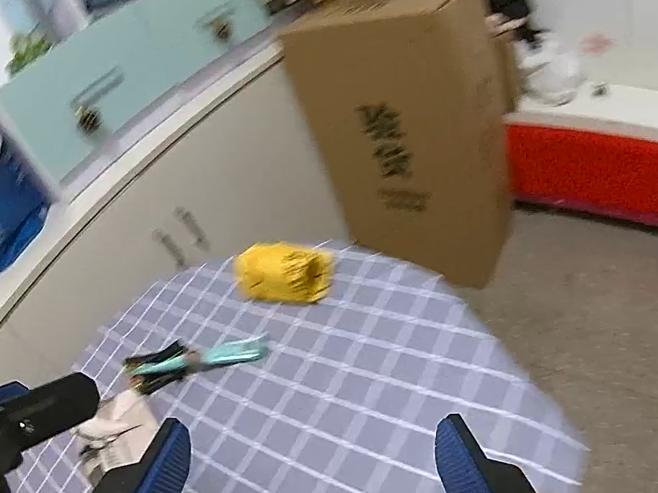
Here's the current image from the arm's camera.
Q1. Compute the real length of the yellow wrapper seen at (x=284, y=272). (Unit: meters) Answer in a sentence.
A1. The overall length of the yellow wrapper seen at (x=284, y=272) works out to 0.105 m.

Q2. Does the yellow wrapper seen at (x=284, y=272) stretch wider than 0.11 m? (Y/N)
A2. N

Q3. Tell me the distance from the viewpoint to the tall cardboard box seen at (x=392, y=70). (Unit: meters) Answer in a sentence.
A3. The distance between the lens and the tall cardboard box seen at (x=392, y=70) is 0.869 m.

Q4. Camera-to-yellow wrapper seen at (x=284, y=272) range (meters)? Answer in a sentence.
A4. From the viewpoint of this photo, the yellow wrapper seen at (x=284, y=272) is 0.450 m away.

